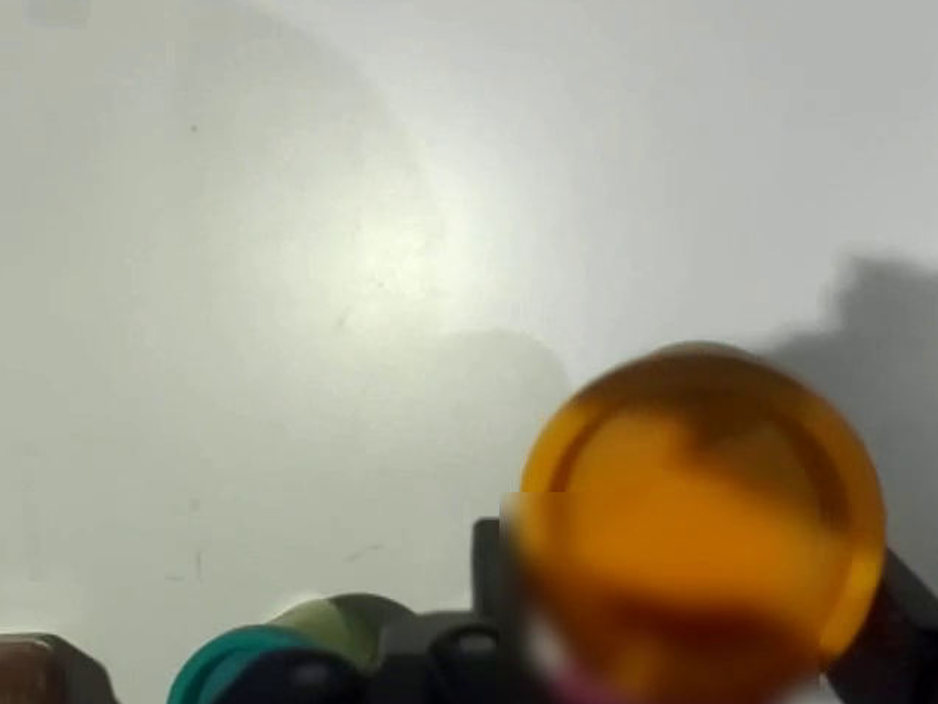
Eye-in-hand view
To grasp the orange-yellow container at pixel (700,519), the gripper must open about 5cm.
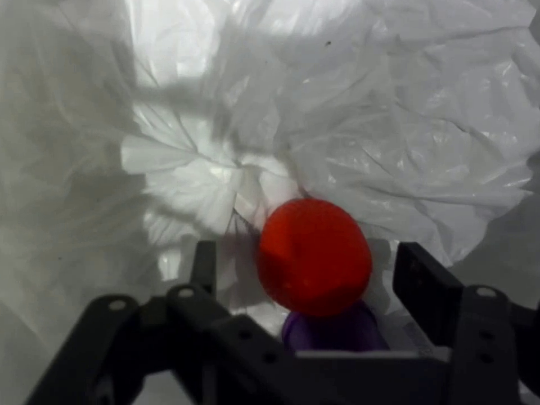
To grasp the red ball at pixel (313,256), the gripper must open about 4cm.
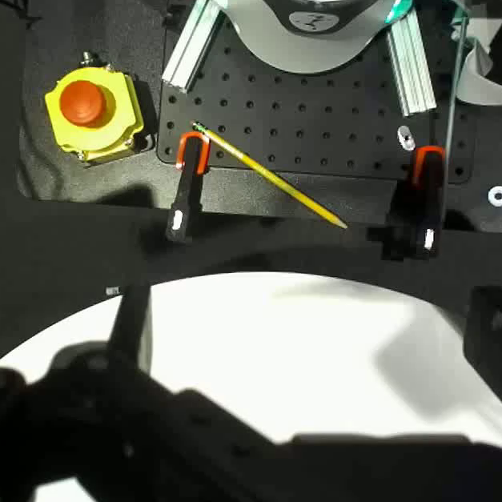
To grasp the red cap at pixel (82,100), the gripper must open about 4cm.
